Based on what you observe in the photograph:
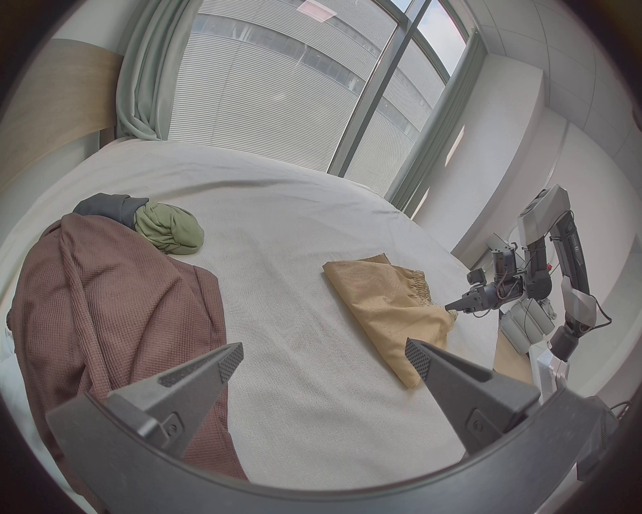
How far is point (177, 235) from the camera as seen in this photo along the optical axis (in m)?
0.218

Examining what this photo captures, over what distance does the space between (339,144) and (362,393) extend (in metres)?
1.611

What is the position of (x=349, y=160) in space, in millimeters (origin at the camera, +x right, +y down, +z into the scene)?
(244, -832, 1360)

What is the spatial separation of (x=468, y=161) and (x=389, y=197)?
1050mm

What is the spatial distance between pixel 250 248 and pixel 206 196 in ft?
0.710

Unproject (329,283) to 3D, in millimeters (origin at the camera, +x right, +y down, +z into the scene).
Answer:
(16, 49, 316)

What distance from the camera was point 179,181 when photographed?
14.54 inches

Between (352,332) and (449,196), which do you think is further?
(449,196)

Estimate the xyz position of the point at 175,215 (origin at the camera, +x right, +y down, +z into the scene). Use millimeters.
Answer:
(-234, -68, 223)

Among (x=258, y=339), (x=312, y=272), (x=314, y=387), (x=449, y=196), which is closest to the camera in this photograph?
(x=314, y=387)

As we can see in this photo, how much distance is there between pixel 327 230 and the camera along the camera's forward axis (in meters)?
0.474

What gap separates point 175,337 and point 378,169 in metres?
1.859

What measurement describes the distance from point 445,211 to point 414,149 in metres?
0.793

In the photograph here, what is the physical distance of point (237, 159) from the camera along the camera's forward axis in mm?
729

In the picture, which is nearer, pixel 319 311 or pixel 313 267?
pixel 319 311

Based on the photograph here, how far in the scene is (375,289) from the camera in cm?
30.6

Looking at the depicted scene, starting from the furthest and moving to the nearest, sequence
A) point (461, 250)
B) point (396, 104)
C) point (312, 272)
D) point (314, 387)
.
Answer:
point (461, 250) → point (396, 104) → point (312, 272) → point (314, 387)

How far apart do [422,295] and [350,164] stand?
138.1 cm

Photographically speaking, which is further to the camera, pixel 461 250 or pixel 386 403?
pixel 461 250

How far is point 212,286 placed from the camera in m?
0.209

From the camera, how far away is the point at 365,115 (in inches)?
44.06

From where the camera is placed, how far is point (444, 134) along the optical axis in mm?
1397

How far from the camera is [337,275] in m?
0.303
